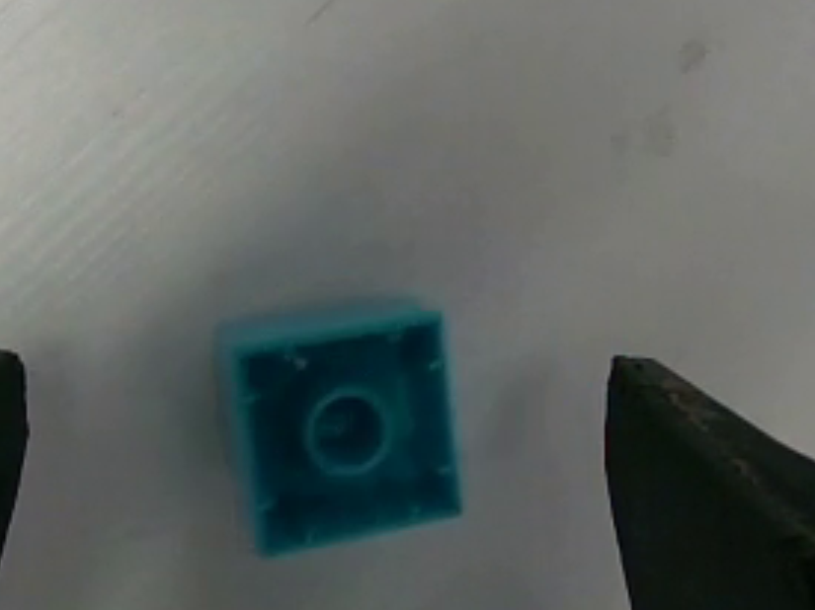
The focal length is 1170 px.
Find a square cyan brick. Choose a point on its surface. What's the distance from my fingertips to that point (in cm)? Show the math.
Where the fingertips would meet: at (309, 382), depth ≈ 14.9 cm
Square cyan brick: at (336, 395), depth ≈ 17.1 cm
Ahead = object depth - fingertip depth = 17.1 - 14.9 = 2.2 cm
Right of the fingertips ≈ 0.3 cm
Down from the fingertips ≈ 0.4 cm
Total distance = √(ahead² + right² + down²) = √(2.2² + 0.3² + 0.4²) = 2.3 cm
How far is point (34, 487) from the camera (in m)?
0.181
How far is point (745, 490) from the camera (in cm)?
9.7
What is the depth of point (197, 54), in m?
0.180
